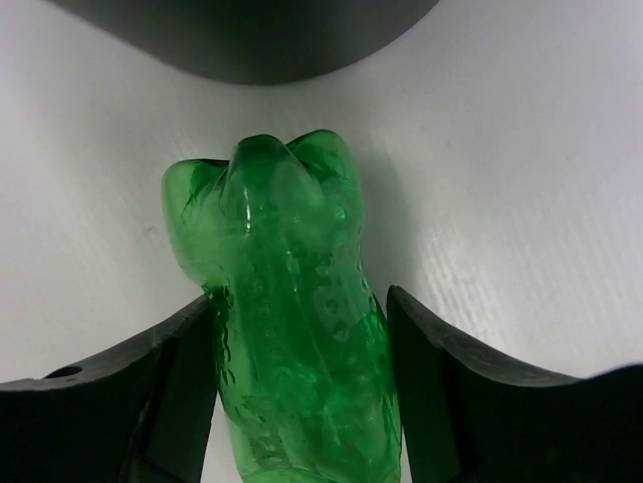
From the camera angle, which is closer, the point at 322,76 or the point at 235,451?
the point at 235,451

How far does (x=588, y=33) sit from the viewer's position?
5.46 inches

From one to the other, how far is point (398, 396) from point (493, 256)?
90mm

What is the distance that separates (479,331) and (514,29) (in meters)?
0.114

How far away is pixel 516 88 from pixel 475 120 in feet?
0.059

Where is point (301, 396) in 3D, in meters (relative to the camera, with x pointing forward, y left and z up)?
(0.102, 0.006, -0.039)

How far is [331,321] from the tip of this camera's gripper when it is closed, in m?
0.046

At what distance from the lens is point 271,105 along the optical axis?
15.2 centimetres

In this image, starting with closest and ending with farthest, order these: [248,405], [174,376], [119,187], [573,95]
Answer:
[174,376] < [248,405] < [573,95] < [119,187]

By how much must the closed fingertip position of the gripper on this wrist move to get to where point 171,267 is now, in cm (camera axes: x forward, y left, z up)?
(1.8, 5.9, 1.0)

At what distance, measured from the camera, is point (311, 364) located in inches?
4.02

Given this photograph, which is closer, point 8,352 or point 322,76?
point 322,76

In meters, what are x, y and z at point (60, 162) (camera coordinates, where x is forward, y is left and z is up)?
(0.164, 0.110, 0.034)

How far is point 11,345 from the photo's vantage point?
181 mm

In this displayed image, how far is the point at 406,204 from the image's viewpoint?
0.154 m

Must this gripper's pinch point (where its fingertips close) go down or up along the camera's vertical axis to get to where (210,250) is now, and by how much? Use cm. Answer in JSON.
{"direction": "up", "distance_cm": 1.8}

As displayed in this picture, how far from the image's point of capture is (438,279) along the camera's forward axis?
158mm

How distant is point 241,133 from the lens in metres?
0.155

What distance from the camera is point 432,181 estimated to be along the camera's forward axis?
0.498 feet

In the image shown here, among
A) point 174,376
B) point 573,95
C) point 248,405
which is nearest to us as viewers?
point 174,376

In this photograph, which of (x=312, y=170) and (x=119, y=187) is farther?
(x=119, y=187)

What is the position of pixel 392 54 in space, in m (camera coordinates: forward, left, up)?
(0.145, -0.025, 0.070)

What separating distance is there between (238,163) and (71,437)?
0.071m

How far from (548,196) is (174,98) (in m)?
0.149

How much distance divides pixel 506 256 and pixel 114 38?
0.175 metres

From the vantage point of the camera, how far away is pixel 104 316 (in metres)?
0.174

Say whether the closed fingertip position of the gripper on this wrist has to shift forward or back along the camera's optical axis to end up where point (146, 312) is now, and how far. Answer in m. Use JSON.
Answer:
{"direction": "forward", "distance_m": 0.023}
